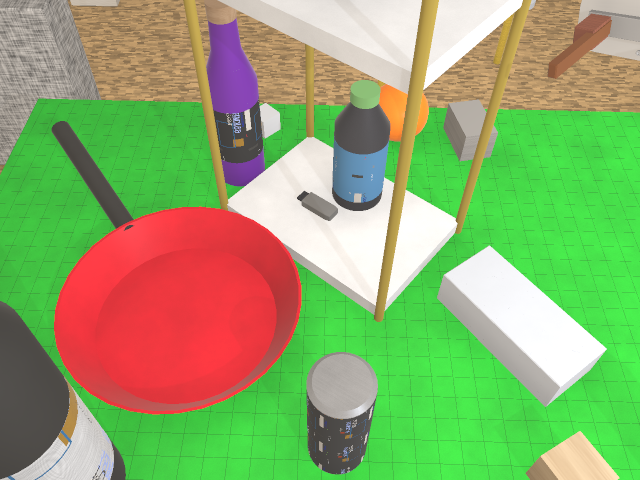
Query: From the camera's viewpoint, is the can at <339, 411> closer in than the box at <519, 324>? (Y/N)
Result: Y
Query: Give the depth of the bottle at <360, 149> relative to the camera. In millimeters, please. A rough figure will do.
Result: 622 mm
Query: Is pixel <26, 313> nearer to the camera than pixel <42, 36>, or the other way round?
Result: pixel <26, 313>
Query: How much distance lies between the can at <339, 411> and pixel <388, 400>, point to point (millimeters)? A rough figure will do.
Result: 158 mm
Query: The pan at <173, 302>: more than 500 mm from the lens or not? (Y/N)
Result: Y
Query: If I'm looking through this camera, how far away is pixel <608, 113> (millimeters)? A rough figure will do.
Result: 840 mm
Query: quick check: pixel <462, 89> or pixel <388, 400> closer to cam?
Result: pixel <388, 400>
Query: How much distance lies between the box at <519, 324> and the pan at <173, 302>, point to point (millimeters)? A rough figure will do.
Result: 353 mm
